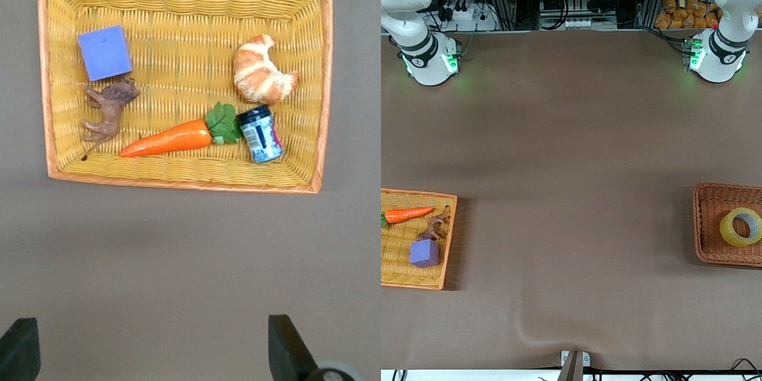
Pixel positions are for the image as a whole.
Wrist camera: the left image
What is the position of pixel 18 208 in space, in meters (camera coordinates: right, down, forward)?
(-0.275, 0.029, 0.620)

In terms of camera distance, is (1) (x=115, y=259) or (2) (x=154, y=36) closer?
(2) (x=154, y=36)

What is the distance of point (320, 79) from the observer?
54.1 cm

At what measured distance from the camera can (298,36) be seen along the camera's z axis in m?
0.559

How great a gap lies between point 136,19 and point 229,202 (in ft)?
1.015

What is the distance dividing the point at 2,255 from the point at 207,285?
1.112 ft

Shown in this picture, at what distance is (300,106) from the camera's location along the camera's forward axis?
22.75 inches

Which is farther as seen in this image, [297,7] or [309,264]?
[309,264]

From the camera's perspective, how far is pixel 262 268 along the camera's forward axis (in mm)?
638

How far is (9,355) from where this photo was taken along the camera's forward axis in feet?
0.405

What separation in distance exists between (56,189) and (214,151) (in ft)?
0.842

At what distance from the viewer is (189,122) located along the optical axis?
0.581 meters

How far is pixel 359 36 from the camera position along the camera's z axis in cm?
57.3

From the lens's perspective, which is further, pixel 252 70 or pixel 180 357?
pixel 180 357

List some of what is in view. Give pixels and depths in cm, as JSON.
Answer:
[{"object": "brown toy animal", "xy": [109, 110], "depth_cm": 57.4}, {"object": "carrot", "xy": [170, 141], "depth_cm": 58.2}, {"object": "croissant", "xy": [262, 72], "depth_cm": 54.5}, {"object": "purple cube", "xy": [106, 53], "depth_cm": 52.4}, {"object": "small can", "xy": [259, 134], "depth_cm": 56.1}]

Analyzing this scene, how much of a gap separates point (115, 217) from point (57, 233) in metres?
0.098

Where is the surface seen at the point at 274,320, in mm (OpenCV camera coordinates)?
(30, 47, 143)

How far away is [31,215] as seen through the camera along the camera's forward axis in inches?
24.47
